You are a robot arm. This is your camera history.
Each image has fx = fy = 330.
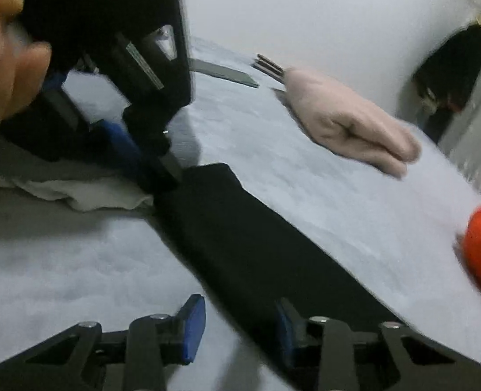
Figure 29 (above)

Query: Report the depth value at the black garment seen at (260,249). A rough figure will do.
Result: 21 centimeters
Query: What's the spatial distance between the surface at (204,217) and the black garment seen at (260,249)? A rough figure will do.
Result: 4 centimeters
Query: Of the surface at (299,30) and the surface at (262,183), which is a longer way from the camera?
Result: The surface at (299,30)
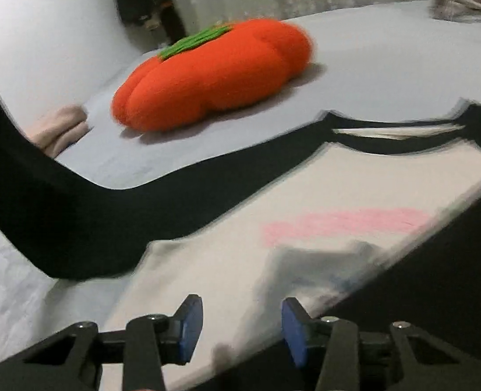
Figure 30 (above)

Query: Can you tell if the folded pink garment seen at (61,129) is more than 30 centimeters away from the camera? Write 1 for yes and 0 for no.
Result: 1
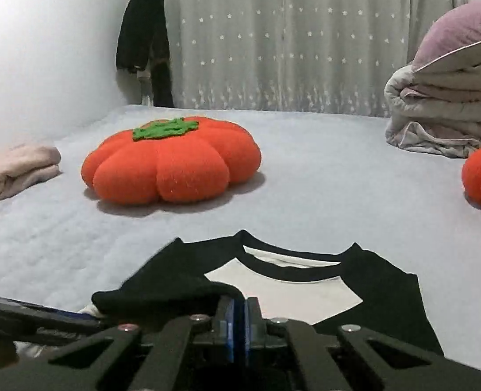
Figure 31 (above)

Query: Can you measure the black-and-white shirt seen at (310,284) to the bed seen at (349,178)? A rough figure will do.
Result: 37 centimeters
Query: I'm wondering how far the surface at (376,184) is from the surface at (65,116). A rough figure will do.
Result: 222 centimeters
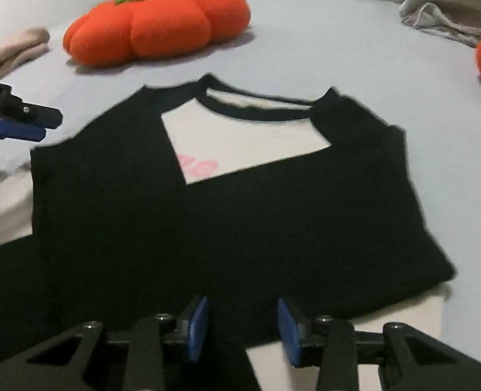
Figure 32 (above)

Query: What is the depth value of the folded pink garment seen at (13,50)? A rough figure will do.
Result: 63 centimeters
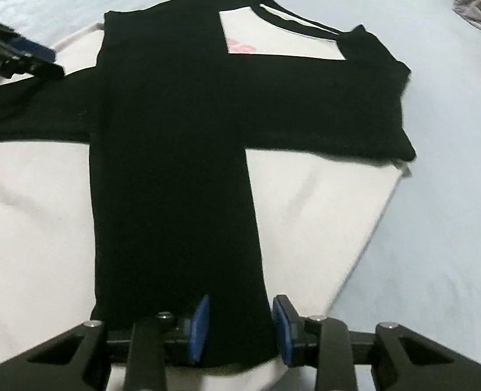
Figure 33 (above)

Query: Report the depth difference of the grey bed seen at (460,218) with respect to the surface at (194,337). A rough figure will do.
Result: 12 centimeters
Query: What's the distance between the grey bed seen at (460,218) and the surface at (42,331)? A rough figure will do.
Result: 29 centimeters
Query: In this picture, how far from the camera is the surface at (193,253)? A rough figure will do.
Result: 17 centimeters
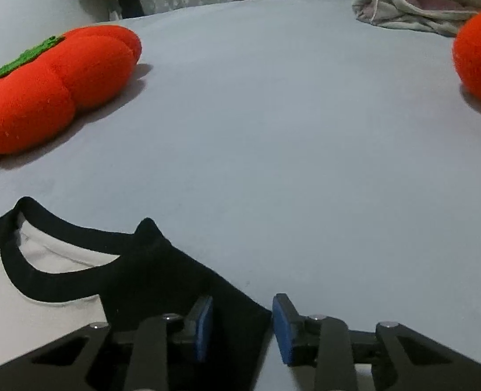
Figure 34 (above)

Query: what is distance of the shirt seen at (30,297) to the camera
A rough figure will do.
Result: 18 centimeters
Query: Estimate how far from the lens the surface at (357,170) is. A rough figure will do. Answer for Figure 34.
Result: 23 centimeters
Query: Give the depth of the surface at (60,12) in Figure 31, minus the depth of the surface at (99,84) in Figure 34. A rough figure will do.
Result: 147 centimeters
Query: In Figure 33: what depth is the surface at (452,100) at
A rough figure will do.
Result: 33 centimeters
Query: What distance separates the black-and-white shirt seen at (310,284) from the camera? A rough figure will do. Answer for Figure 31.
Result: 35 centimeters
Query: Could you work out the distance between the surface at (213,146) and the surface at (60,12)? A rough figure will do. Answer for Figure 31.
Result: 217 centimeters
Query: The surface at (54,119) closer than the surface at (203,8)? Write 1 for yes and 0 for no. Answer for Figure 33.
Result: 1
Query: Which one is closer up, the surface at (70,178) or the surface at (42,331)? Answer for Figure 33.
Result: The surface at (42,331)
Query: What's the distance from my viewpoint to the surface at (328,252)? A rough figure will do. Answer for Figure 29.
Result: 26 centimeters
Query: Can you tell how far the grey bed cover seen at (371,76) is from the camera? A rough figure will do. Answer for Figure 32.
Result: 42 centimeters
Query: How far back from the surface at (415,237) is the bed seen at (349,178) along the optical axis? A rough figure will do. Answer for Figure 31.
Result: 23 centimeters
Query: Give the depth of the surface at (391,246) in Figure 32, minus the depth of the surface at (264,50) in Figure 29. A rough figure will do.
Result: -144 centimeters
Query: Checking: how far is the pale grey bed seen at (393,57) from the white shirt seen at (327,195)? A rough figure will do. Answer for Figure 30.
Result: 39 centimeters
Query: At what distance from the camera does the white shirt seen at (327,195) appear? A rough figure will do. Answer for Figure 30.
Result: 25 centimeters
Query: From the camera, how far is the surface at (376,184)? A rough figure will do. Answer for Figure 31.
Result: 63 centimeters
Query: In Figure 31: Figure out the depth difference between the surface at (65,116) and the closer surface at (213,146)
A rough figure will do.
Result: 152 centimeters
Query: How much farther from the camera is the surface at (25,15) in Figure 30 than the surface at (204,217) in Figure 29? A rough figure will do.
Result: 135 centimeters
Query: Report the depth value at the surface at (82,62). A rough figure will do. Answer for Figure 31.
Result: 217 centimeters
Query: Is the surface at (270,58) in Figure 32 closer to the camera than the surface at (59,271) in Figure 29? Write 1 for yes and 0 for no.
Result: 0
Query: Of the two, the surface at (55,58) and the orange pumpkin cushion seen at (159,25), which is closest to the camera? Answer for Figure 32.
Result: The orange pumpkin cushion seen at (159,25)
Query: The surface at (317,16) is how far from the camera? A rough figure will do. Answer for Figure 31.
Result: 208 centimeters
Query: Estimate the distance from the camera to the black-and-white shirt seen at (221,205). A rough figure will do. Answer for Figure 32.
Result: 23 centimeters
